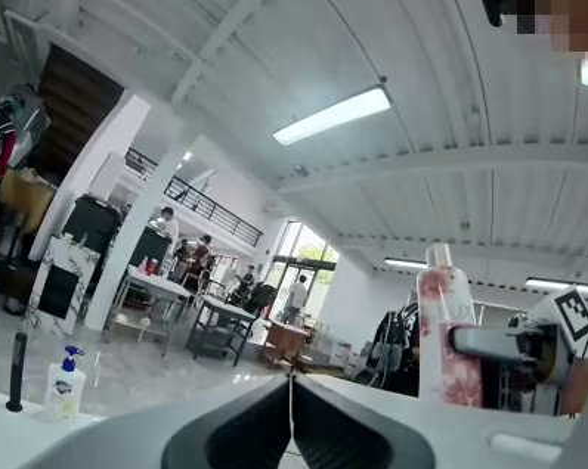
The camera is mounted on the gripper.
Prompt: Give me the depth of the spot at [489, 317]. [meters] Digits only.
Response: 3.70

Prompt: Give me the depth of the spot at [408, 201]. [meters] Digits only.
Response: 2.87

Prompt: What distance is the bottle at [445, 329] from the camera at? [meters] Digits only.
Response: 0.18

